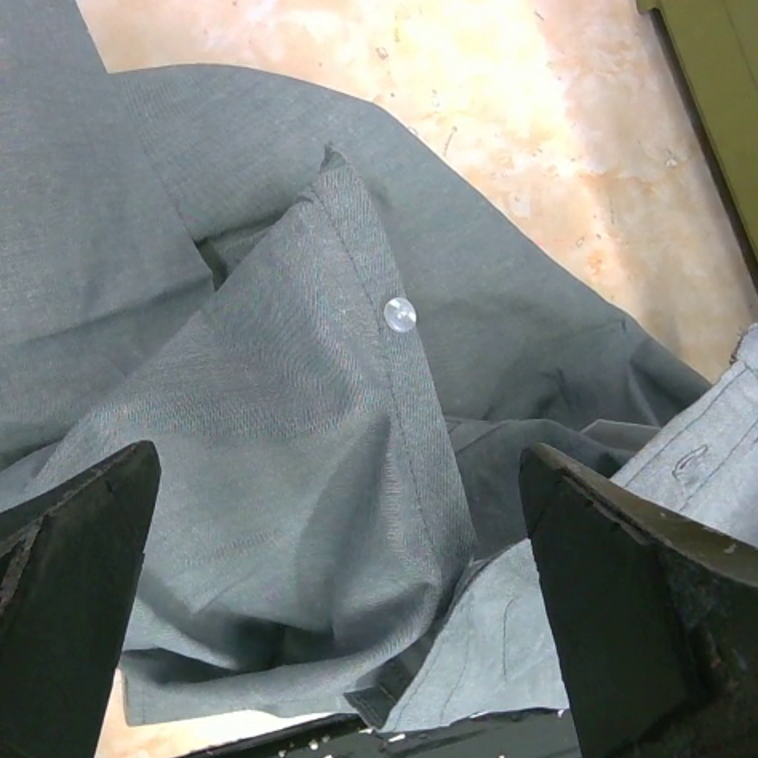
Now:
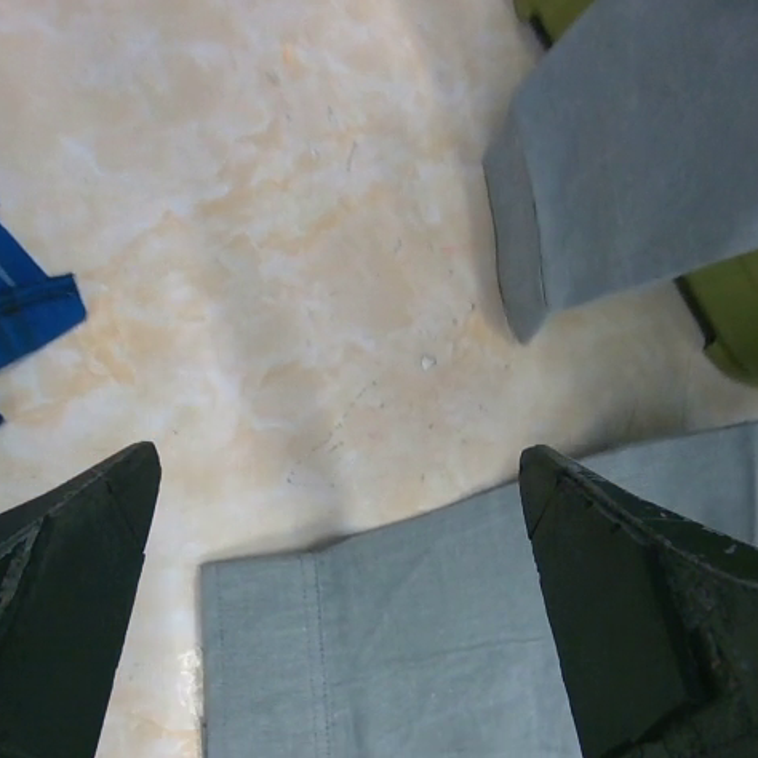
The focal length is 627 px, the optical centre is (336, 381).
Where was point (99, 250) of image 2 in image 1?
hidden
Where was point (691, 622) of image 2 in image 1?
on the gripper
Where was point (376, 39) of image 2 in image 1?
[490, 21]
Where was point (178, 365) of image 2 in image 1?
hidden
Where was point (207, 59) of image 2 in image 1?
[320, 29]
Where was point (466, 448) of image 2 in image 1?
hidden
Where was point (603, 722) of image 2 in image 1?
on the gripper
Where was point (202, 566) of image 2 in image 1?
hidden
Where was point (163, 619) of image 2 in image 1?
hidden
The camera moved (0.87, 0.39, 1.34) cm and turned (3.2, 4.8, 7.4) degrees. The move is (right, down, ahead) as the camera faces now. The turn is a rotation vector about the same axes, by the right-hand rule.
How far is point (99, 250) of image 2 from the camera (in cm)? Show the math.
In image 1: hidden, so can't triangulate
Depth ≈ 29.7 cm
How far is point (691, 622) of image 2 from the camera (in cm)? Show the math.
In image 1: it moves with the camera, so can't triangulate
Depth ≈ 7.6 cm
